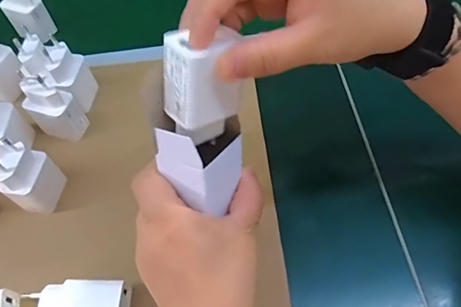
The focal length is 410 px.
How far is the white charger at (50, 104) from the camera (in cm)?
36.9
